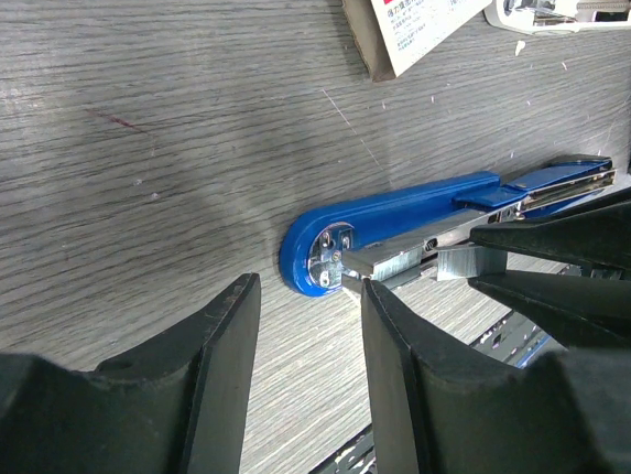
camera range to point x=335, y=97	16.7 cm
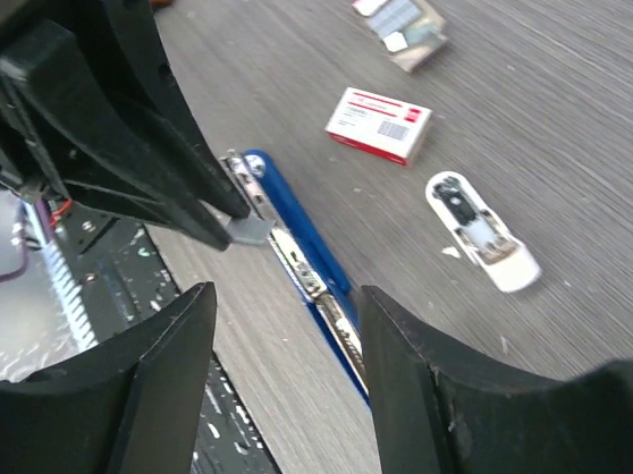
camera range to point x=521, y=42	30.6 cm
